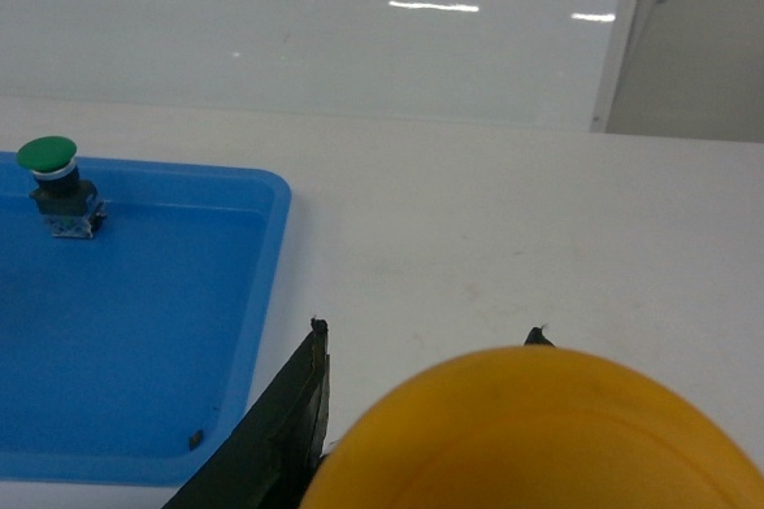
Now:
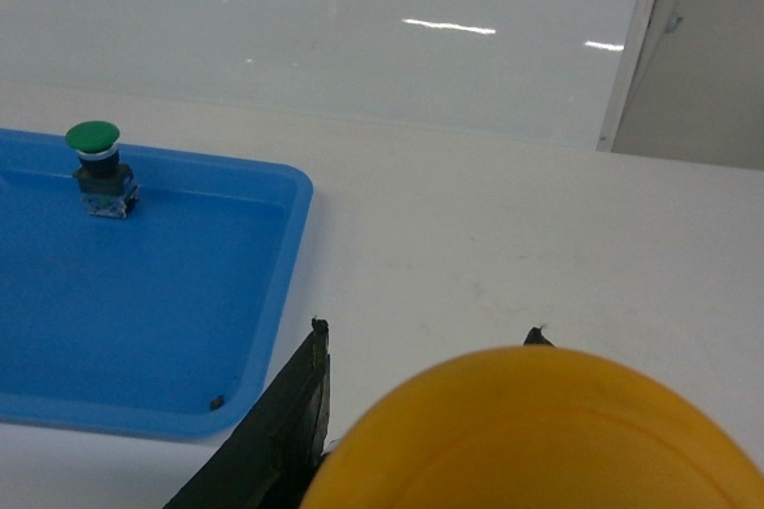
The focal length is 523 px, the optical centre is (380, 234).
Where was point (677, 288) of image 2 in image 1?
[683, 276]
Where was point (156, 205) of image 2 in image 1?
[125, 221]
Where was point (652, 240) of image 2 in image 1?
[654, 225]
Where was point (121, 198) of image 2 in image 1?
[85, 217]
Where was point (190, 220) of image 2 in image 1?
[162, 235]
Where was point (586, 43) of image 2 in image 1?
[574, 16]
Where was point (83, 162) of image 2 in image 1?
[40, 182]
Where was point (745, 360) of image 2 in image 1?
[758, 350]
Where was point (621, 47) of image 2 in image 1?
[611, 18]
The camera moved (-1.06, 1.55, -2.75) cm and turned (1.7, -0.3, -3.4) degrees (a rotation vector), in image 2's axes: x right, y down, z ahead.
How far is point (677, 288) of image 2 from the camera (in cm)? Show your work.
In image 1: (683, 276)
Lens distortion: small
With the camera's turn undone = (683, 276) rotated by (-1.7, 0.3, 3.4) degrees = (684, 310)
Shift in y = 310 - 288 = 22 px
Pixels from centre = 310 - 234 = 76 px
Depth = (focal length * move down - pixels from centre * move ahead) / shift = (523 * 1.55 - 76 * (-2.75)) / 22 = (810.65 - (-209)) / 22 = 1019.65 / 22 = 46.3 cm
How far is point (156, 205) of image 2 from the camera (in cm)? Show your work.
In image 1: (125, 221)
Lens distortion: small
With the camera's turn undone = (125, 221) rotated by (-1.7, 0.3, 3.4) degrees = (129, 222)
Shift in x = 129 - 156 = -27 px
Pixels from centre = 129 - 380 = -251 px
Depth = (focal length * move right - pixels from centre * move ahead) / shift = (523 * (-1.06) - (-251) * (-2.75)) / (-27) = (-554.38 - 690.25) / (-27) = -1244.63 / (-27) = 46.1 cm
